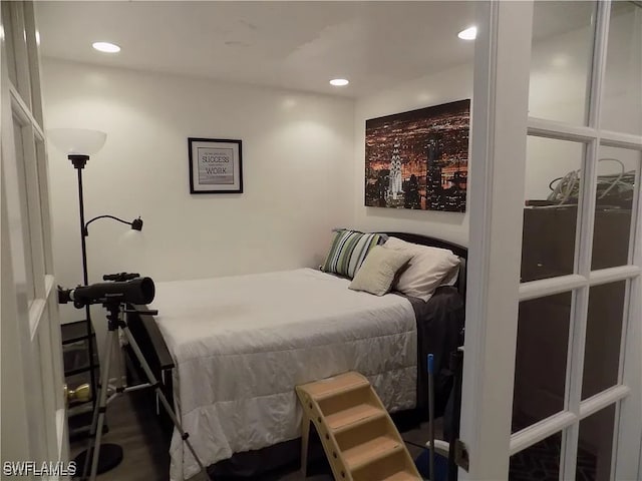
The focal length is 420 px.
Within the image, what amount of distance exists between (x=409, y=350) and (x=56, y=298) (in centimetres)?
198

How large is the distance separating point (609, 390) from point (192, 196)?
3.10 meters

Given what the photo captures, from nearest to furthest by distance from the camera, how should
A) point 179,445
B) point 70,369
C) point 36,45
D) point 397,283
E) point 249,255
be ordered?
1. point 36,45
2. point 179,445
3. point 70,369
4. point 397,283
5. point 249,255

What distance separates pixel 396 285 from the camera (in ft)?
9.68

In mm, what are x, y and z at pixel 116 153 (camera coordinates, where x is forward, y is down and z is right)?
(3150, -658, -1549)

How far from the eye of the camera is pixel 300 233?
13.0 feet

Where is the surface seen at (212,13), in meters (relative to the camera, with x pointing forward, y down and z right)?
(2.12, -1.16, -0.56)

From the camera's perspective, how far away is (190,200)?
3457 mm

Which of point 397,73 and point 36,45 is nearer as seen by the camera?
point 36,45

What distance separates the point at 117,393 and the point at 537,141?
208 centimetres

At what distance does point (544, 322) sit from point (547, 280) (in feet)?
0.39

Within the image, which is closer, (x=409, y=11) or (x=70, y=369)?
(x=409, y=11)

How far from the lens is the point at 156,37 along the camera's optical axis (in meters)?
2.45

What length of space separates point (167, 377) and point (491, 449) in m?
1.61

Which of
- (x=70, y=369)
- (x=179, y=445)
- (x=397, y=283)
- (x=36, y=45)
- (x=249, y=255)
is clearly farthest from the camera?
(x=249, y=255)

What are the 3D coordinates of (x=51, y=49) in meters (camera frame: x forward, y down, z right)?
(2.67, -1.23, -1.73)

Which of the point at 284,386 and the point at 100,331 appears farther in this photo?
the point at 100,331

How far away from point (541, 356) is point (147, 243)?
301cm

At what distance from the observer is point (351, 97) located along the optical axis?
4.07m

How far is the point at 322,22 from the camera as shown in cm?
223

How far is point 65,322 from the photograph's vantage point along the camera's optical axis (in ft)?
9.80

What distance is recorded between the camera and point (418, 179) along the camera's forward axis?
11.3 ft

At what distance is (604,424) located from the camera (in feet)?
3.62
